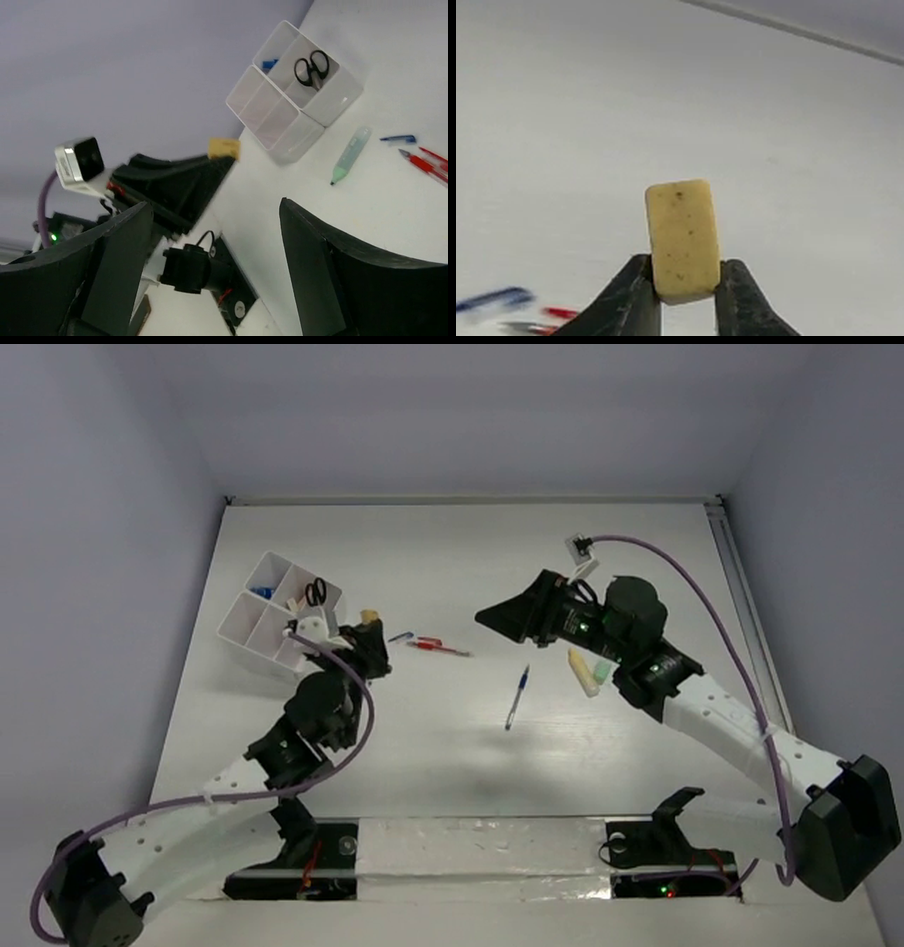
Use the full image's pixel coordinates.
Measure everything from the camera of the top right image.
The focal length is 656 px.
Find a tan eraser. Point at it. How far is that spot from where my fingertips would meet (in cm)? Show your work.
Where the fingertips would meet: at (688, 271), depth ≈ 14.9 cm
Tan eraser: at (682, 238), depth ≈ 13.3 cm
Forward = object depth - fingertip depth = 13.3 - 14.9 = -1.6 cm
Right of the fingertips ≈ -0.1 cm
Down from the fingertips ≈ -0.9 cm
Straight-line distance = √(forward² + right² + down²) = √((-1.6)² + (-0.1)² + (-0.9)²) = 1.8 cm
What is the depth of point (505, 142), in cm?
45.2
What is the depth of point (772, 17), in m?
0.736
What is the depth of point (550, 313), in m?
0.387
